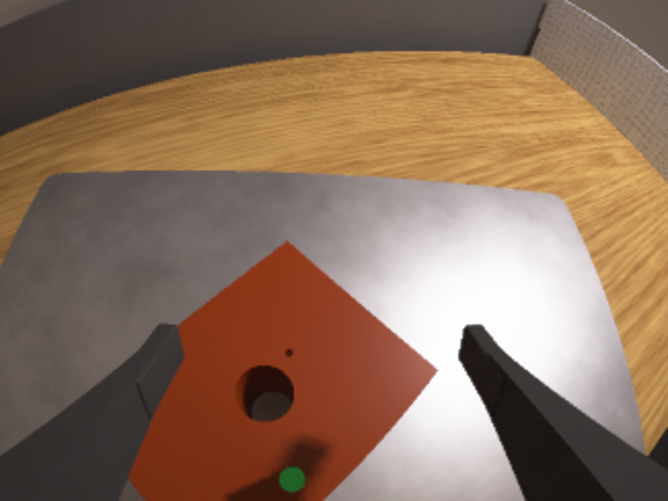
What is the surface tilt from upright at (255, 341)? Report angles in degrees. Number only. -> 90
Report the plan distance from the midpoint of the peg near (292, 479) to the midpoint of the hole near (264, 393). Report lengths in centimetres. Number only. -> 4.4
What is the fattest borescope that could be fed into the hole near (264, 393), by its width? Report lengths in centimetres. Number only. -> 3.0
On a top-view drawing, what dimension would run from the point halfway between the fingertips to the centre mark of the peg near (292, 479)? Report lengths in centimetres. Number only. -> 4.8
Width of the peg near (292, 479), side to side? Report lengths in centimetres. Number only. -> 1.0
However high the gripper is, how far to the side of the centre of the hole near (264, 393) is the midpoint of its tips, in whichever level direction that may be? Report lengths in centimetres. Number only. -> 2.4
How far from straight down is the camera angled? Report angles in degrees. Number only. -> 34
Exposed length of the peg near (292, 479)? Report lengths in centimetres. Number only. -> 3.1
